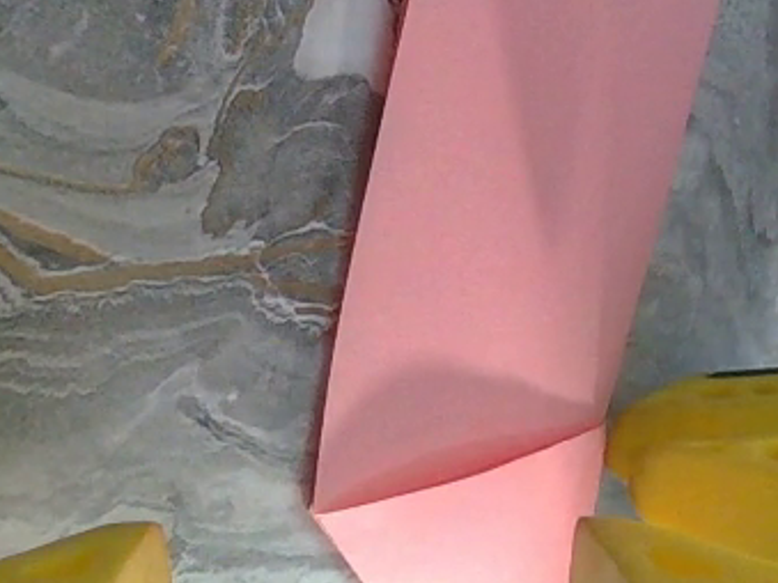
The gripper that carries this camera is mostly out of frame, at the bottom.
Prompt: Forward gap along the approach axis between gripper tips and the paper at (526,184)? A rough figure will do.
Response: 81mm

Prompt: Homework: in the wrist camera image, how far above or below the gripper axis is the paper? A rough figure will do.
Response: 9mm up

Prompt: How far left or right should I steer the arm to line up with the paper? A rough figure will do.
Response: 29mm to the right

